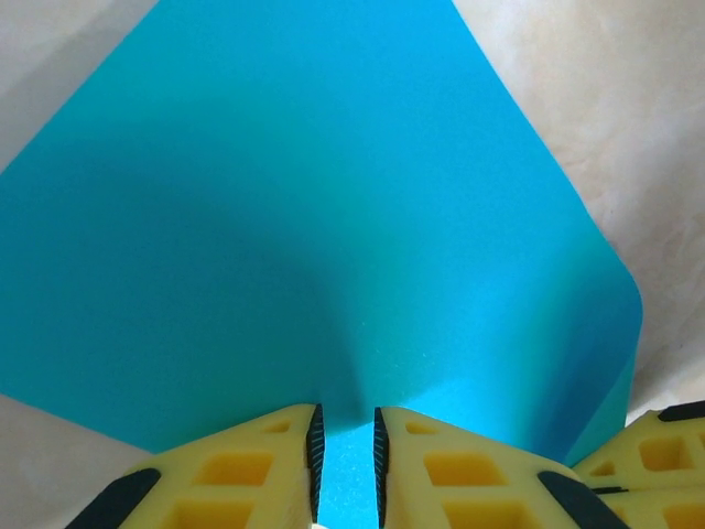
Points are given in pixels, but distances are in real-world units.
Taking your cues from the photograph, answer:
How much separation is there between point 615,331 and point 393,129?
9.5cm

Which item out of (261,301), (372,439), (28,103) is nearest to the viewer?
(28,103)

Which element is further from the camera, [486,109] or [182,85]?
[486,109]

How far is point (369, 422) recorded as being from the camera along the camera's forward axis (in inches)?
3.92

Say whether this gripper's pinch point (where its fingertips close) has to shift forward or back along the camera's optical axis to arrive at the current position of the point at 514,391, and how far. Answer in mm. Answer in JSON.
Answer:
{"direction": "forward", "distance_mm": 21}

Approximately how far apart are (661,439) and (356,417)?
7.9 centimetres

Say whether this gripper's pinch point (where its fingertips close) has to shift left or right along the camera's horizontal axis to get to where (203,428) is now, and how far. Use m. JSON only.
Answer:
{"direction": "left", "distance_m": 0.028}

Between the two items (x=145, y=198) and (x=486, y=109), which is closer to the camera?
(x=145, y=198)

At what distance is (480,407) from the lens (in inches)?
4.38

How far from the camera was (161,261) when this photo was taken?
2.82 inches

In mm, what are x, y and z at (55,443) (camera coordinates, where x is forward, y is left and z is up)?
(74, 50, -30)

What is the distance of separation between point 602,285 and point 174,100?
0.114 meters

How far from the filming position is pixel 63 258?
0.066 meters

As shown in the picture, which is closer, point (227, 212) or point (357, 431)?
point (227, 212)

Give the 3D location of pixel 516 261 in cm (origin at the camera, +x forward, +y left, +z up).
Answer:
(10.3, -4.1, 0.2)

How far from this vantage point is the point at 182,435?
0.082m

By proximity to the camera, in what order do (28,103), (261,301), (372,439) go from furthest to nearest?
(372,439)
(261,301)
(28,103)

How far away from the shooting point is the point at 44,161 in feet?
0.203

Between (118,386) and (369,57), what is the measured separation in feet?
0.237

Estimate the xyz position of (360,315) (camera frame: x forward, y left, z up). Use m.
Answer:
(0.090, -0.003, -0.010)

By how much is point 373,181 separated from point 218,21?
0.037 meters

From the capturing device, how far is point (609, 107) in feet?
0.335

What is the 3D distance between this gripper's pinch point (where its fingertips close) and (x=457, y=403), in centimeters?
3.1

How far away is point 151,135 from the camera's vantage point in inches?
2.59

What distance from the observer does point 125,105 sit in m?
0.064

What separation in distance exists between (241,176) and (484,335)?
68 millimetres

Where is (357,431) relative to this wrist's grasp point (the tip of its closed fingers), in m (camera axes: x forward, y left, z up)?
(0.005, -0.002, -0.003)
